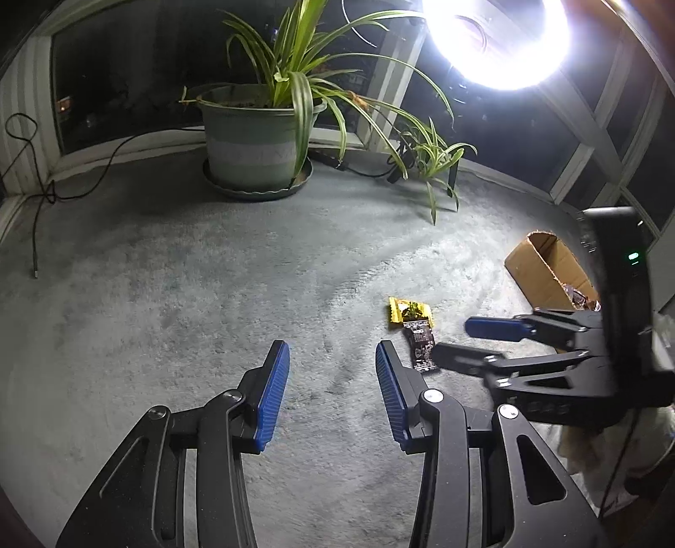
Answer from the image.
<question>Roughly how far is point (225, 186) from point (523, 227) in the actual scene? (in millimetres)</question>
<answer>583 millimetres</answer>
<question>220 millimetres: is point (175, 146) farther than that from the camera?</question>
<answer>Yes</answer>
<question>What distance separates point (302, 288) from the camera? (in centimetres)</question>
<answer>23.0 centimetres</answer>
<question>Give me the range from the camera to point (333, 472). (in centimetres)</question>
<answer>14.0 centimetres</answer>
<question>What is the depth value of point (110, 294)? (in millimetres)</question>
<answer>173 millimetres</answer>
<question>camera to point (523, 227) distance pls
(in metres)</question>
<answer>0.458 metres</answer>
